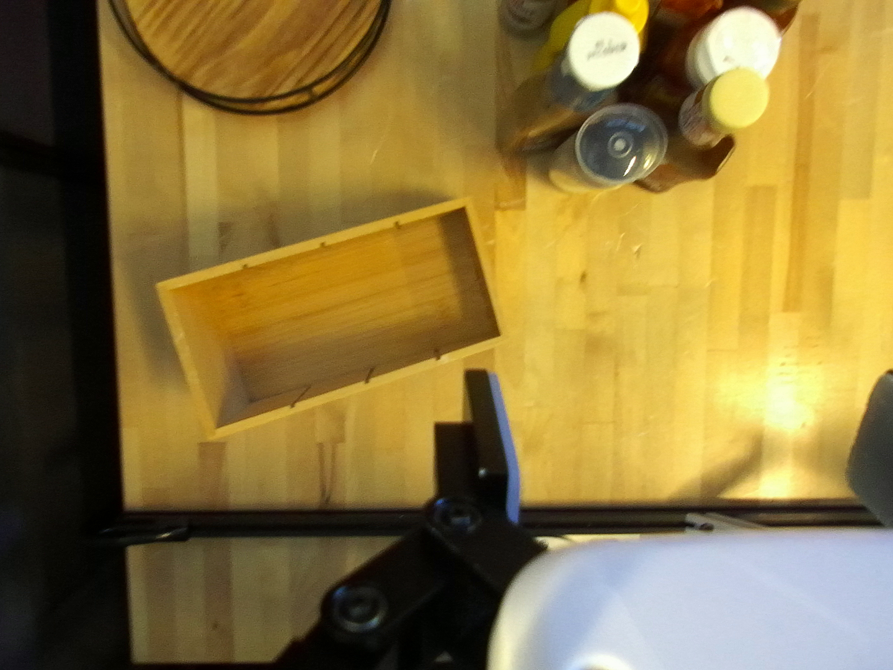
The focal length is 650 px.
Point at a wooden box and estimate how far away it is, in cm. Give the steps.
Location: (307, 322)
Edge pixels: (181, 362), (485, 272)
Apparent size = √((485 − 181)² + (362 − 272)²) = 317 px
Actual size ≈ 26.4 cm
Distance = focal length × actual size ÷ apparent size = 650 × 26.4 ÷ 317 = 54.1 cm
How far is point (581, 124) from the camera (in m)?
0.481
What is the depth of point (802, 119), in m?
0.581
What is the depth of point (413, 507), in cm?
62.8
